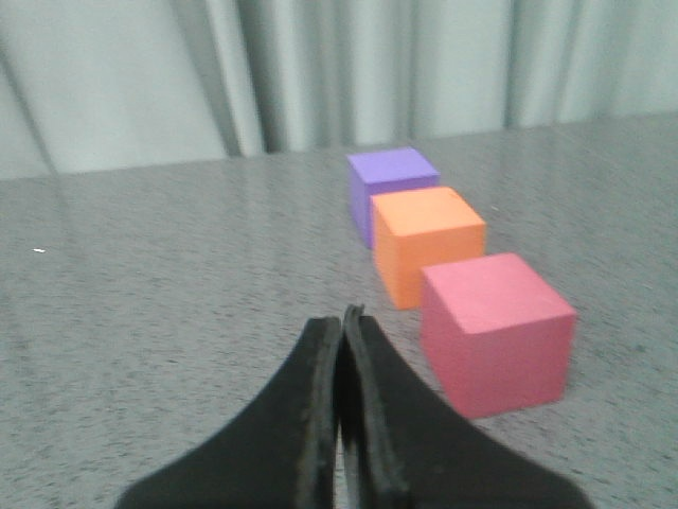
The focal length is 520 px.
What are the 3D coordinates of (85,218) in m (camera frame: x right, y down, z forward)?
(-0.244, -0.011, 0.500)

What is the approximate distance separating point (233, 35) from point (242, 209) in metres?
0.204

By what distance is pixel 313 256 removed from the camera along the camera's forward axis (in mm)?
425

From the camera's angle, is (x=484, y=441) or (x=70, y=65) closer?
(x=484, y=441)

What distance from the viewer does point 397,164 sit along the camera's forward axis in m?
0.429

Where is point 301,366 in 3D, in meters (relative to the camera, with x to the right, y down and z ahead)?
(-0.007, 0.024, 0.094)

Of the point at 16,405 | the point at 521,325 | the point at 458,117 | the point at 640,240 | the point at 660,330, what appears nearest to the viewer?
the point at 521,325

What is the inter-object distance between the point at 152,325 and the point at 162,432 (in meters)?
0.096

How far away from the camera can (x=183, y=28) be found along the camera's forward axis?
566mm

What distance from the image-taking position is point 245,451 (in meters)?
0.066

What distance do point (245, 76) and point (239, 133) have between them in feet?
0.216

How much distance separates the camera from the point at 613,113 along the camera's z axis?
0.699 m

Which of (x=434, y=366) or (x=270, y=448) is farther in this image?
(x=434, y=366)

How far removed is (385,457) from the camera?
0.216 feet

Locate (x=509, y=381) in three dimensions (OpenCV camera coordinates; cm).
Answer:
(8.6, 7.7, 26.7)

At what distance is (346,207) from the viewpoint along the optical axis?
0.497 metres

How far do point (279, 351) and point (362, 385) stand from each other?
0.250m

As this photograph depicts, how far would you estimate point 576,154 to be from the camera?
0.581 meters

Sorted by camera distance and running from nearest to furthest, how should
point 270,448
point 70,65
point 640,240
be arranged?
point 270,448, point 640,240, point 70,65

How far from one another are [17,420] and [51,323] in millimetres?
87

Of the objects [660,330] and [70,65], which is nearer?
[660,330]

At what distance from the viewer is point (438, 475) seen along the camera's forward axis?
0.200 feet

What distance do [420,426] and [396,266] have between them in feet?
0.884
